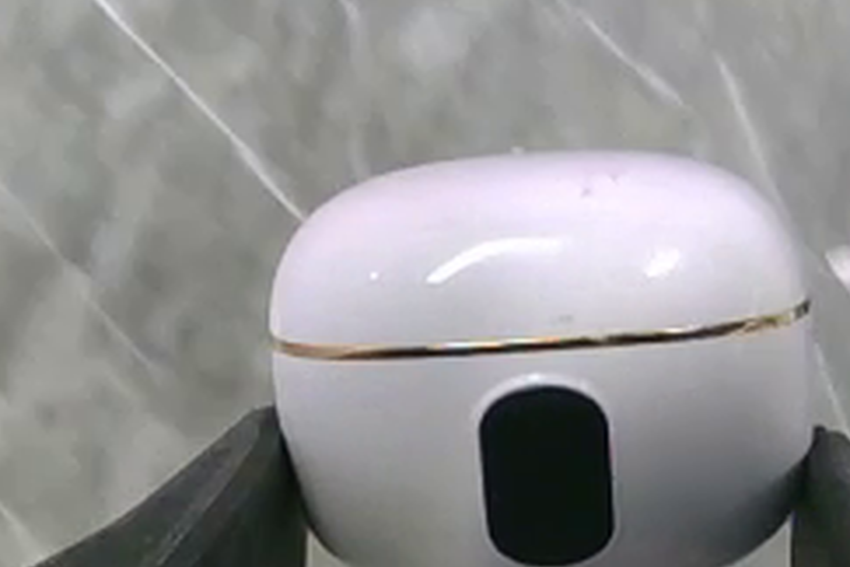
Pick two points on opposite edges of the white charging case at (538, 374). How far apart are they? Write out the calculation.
Actual span ≈ 5.1 cm
Opposite edges: (278, 390), (809, 359)
Span in pixels = √((809 − 278)² + (390 − 359)²) = 532 px
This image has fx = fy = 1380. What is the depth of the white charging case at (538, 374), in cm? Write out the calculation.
Distance = focal length × actual span / span in pixels = 1380 × 5.1 / 532 = 13.2 cm
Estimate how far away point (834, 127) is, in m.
0.300
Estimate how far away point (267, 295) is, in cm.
26.6
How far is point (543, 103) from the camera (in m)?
0.290
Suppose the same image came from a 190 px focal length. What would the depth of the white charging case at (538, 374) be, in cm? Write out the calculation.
Distance = focal length × actual span / span in pixels = 190 × 5.1 / 532 = 1.8 cm
